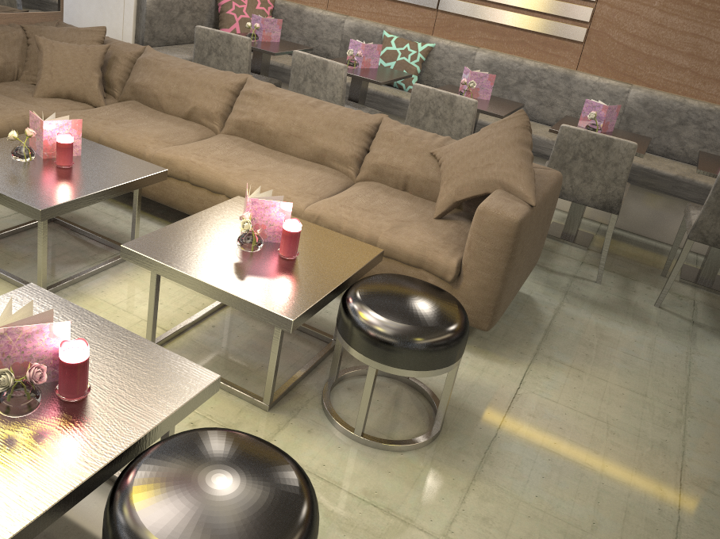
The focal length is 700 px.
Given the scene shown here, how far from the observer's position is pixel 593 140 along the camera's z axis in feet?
11.3

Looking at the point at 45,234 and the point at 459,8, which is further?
the point at 459,8

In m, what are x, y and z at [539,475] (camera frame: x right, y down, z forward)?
(0.57, 0.65, 2.29)

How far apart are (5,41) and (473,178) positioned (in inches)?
103

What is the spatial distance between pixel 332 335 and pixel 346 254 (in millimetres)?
395

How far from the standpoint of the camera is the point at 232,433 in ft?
5.07

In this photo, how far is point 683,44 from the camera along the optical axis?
444cm

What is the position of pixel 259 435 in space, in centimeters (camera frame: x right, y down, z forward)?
(-31, 51, 220)

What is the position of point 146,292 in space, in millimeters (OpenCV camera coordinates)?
(-856, 90, 2810)

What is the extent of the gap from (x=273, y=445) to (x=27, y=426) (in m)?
0.51

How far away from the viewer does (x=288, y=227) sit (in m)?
2.33

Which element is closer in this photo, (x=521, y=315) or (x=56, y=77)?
(x=521, y=315)

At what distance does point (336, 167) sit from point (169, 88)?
3.40 ft

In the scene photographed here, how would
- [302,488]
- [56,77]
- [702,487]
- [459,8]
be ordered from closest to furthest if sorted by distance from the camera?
[302,488]
[702,487]
[56,77]
[459,8]

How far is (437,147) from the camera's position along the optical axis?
10.3ft

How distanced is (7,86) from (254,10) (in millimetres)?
2186

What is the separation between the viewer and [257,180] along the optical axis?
3.06 meters

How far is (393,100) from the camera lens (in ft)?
15.8

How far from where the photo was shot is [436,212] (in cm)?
297

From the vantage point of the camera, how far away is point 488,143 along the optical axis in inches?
113

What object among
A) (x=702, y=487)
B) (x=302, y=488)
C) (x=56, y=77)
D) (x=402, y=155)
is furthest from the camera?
(x=56, y=77)

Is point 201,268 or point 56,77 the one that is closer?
point 201,268

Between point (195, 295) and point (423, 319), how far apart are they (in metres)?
1.13
